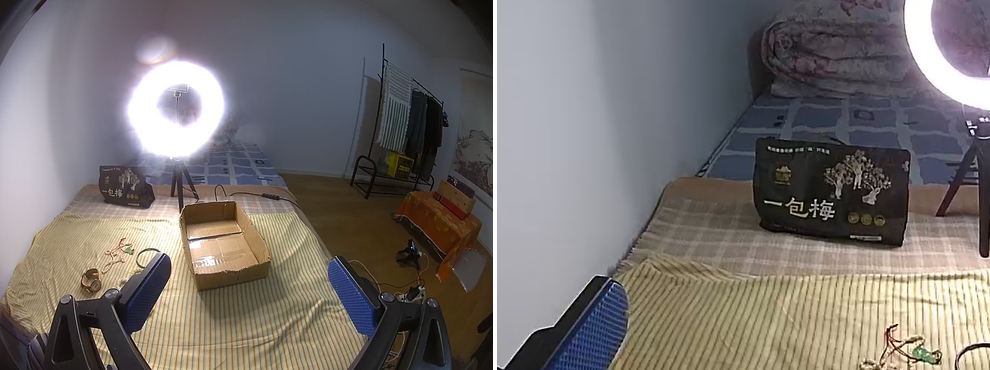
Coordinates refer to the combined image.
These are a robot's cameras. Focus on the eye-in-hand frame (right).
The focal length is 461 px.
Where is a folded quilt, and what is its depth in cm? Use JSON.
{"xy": [833, 41], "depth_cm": 136.4}
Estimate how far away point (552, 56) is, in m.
0.49
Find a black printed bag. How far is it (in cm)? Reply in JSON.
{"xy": [832, 194], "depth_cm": 68.8}
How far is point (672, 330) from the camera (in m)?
0.51
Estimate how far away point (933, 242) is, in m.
0.69
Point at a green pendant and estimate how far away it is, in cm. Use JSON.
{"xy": [924, 355], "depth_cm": 47.7}
